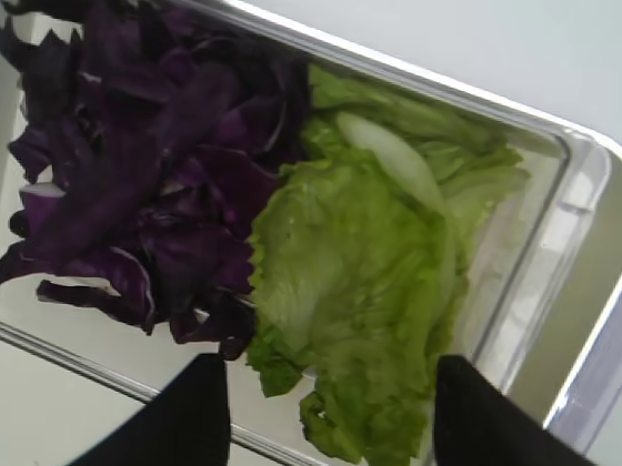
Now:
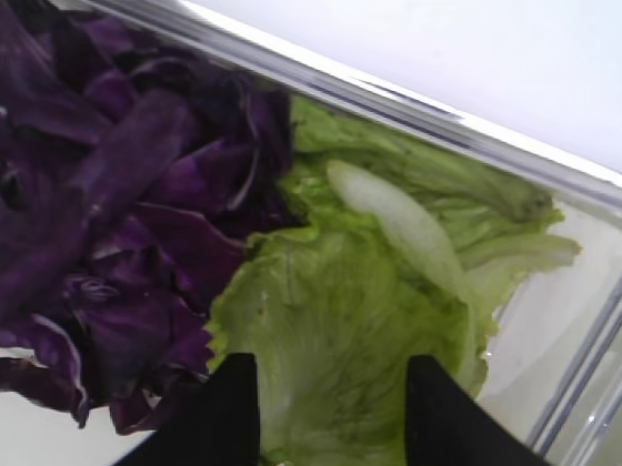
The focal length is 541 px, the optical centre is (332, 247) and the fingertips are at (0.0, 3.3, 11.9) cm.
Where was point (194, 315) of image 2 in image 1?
[237, 242]
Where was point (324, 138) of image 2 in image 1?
[334, 95]
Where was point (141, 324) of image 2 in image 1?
[195, 252]
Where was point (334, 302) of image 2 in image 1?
[345, 222]
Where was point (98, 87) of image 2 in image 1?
[169, 59]
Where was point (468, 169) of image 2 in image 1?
[442, 115]
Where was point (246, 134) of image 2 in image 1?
[276, 90]
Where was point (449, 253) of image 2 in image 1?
[431, 181]
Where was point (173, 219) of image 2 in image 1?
[223, 158]
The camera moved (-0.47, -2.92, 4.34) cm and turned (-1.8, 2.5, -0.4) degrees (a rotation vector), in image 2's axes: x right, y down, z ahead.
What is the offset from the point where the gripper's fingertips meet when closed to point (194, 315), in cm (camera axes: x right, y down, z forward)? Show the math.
Match in image 1: (237, 242)
Lens distortion: small
Corrected for the turn = (237, 242) rotated by (1.8, -2.5, 0.4) degrees = (212, 224)
Shift in y = 224 - 315 = -91 px
Pixels from centre = 224 - 247 = -23 px
Depth = (focal length × move down - pixels from centre × move ahead) / shift = (541 × (-2.92) - (-23) × 4.34) / (-91) = (-1579.72 - (-99.82)) / (-91) = -1479.9 / (-91) = 16.3 cm
Right of the camera = (x - centre x) × depth / focal length = (194 - 332) × 16.3 / 541 = -4.2 cm
Down from the camera = (y - centre y) × depth / focal length = (315 - 247) × 16.3 / 541 = 2.0 cm
Offset = (right, down, depth) - fingertips = (-4.2, 2.0, 16.3) - (0.0, 3.3, 11.9) = (-4.2, -1.3, 4.4) cm
Would the fingertips close on that exact spot? no
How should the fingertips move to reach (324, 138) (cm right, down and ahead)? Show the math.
Match in image 1: (334, 95)
Lens distortion: small
Corrected for the turn = (334, 95) rotated by (1.8, -2.5, 0.4) degrees = (311, 76)
Shift in y = 76 - 138 = -62 px
Pixels from centre = 76 - 247 = -171 px
Depth = (focal length × move down - pixels from centre × move ahead) / shift = (541 × (-2.92) - (-171) × 4.34) / (-62) = (-1579.72 - (-742.14)) / (-62) = -837.58 / (-62) = 13.5 cm
Right of the camera = (x - centre x) × depth / focal length = (324 - 332) × 13.5 / 541 = -0.2 cm
Down from the camera = (y - centre y) × depth / focal length = (138 - 247) × 13.5 / 541 = -2.7 cm
Offset = (right, down, depth) - fingertips = (-0.2, -2.7, 13.5) - (0.0, 3.3, 11.9) = (-0.2, -6.0, 1.6) cm
Would the fingertips close on that exact spot? no
